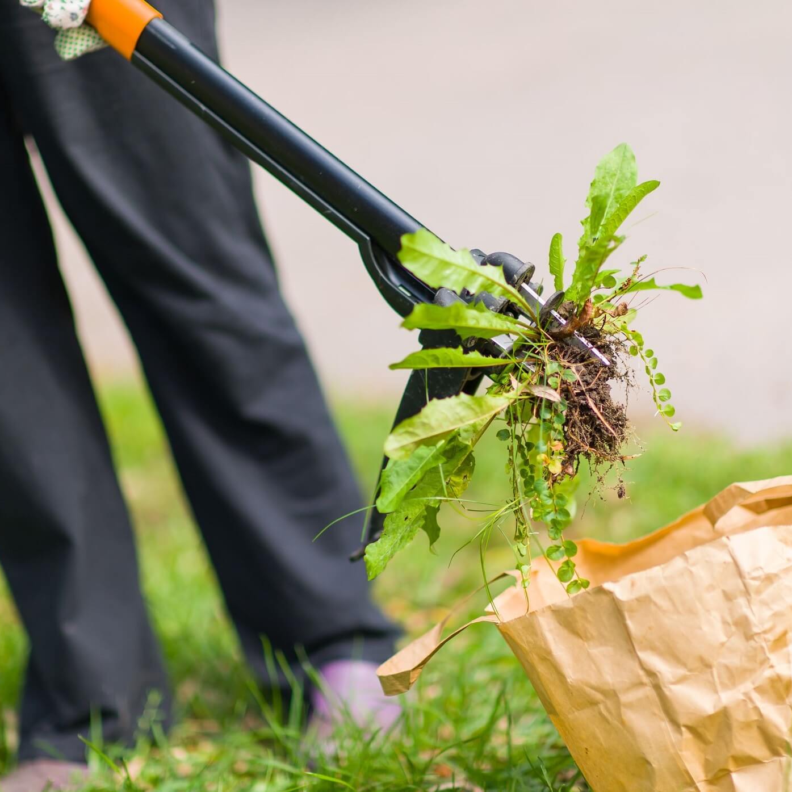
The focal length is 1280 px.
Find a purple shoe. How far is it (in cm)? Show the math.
Location: (352, 698)
Endpoints: (311, 691), (401, 708)
Apparent span = √((401 − 311)² + (708 − 691)²) = 92 px
Real span ≈ 9.3 cm
Distance from the camera = focal length × real span / apparent span = 1280 × 9.3 / 92 = 129.4 cm
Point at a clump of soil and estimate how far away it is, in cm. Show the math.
Location: (593, 401)
Endpoints: (589, 323), (594, 469)
Apparent span = √((594 − 589)² + (469 − 323)²) = 146 px
Real span ≈ 10.5 cm
Distance from the camera = focal length × real span / apparent span = 1280 × 10.5 / 146 = 92.1 cm
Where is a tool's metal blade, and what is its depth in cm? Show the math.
Location: (561, 322)
Endpoints: (519, 286), (608, 365)
Apparent span = √((608 − 519)² + (365 − 286)²) = 119 px
Real span ≈ 8.6 cm
Distance from the camera = focal length × real span / apparent span = 1280 × 8.6 / 119 = 92.5 cm
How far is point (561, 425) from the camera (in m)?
0.91
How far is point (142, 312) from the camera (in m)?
1.30
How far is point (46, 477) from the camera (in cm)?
129.0
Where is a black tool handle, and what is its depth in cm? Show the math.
Location: (285, 156)
Endpoints: (143, 29), (434, 291)
Apparent span = √((434 − 143)² + (291 − 29)²) = 392 px
Real span ≈ 30.4 cm
Distance from the camera = focal length × real span / apparent span = 1280 × 30.4 / 392 = 99.3 cm
